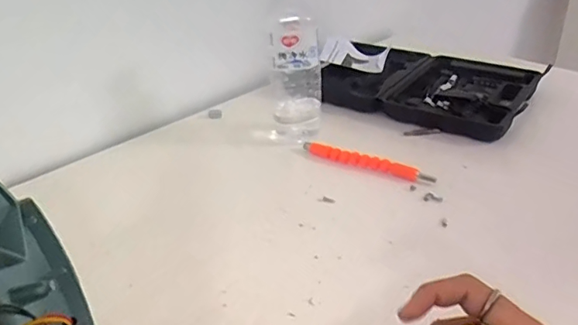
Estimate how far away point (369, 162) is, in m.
0.595
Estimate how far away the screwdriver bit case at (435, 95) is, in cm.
75.1
